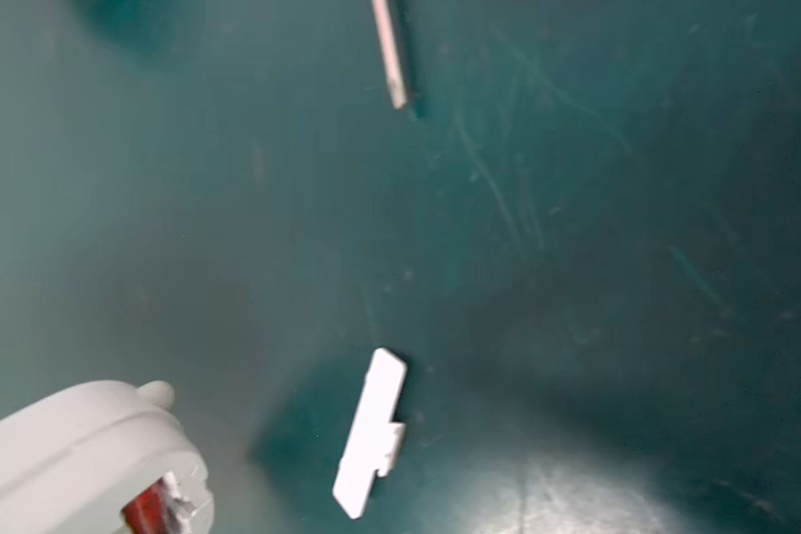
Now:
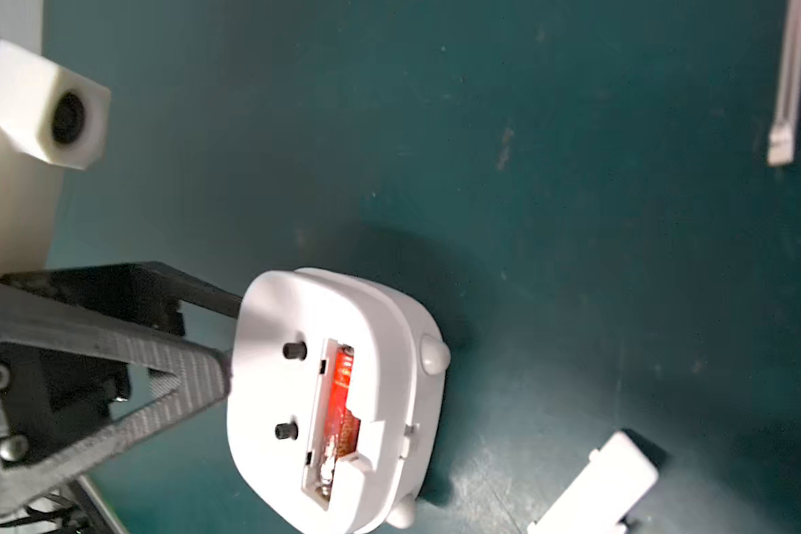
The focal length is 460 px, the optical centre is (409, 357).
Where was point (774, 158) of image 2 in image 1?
[396, 101]
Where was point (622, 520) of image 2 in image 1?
[395, 418]
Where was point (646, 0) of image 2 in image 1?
[309, 29]
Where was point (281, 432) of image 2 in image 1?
moved
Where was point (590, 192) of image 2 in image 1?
[312, 175]
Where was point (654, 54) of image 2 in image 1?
[323, 63]
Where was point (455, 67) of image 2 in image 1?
[209, 118]
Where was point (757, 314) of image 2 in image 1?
[428, 219]
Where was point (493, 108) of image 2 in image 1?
[240, 138]
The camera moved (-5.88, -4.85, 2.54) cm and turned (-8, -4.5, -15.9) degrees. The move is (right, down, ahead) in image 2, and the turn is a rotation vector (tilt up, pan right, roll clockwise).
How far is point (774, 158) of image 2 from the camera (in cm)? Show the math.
Match in image 1: (396, 101)
Lens distortion: small, but non-square pixels can throw off triangulation
Depth by eye: about 11.6 cm
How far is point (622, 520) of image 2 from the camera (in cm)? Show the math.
Match in image 1: (395, 418)
Lens distortion: small, but non-square pixels can throw off triangulation
Depth by eye: about 14.2 cm
